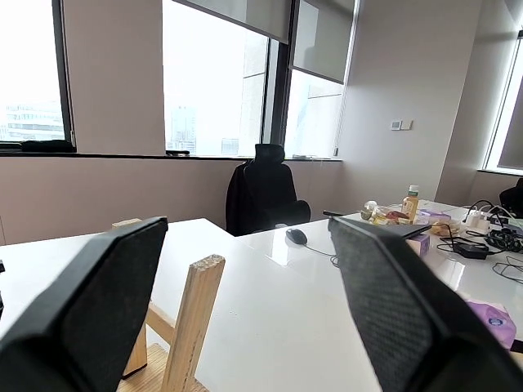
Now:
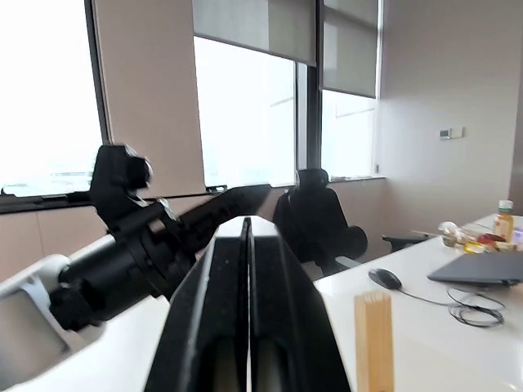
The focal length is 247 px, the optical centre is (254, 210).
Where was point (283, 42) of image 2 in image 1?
[257, 16]
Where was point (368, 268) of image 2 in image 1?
[288, 228]
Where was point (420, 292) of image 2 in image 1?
[318, 247]
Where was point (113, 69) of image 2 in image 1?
[76, 21]
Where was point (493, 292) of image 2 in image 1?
hidden
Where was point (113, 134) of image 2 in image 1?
[71, 85]
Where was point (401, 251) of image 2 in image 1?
[324, 220]
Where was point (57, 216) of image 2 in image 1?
[14, 162]
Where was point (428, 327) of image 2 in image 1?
[309, 267]
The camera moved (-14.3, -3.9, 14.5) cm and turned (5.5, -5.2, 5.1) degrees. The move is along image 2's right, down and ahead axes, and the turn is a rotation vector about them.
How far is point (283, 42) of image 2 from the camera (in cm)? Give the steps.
In image 1: (257, 16)
Lens distortion: small
Without the rotation = (257, 16) rotated by (-5.5, 5.2, -5.1) degrees = (263, 51)
Parallax in x = 263 - 283 = -20 px
Pixels from centre = 263 - 254 = 9 px
Depth = (focal length · move right - pixels from centre · move ahead) / parallax = (247 · (-14.3) - 9 · 14.5) / (-20) = (-3532.1 - 130.5) / (-20) = -3662.6 / (-20) = 183.1 cm
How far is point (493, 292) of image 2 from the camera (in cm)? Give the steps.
In image 1: hidden, so can't triangulate
Estimated depth ≈ 68.1 cm
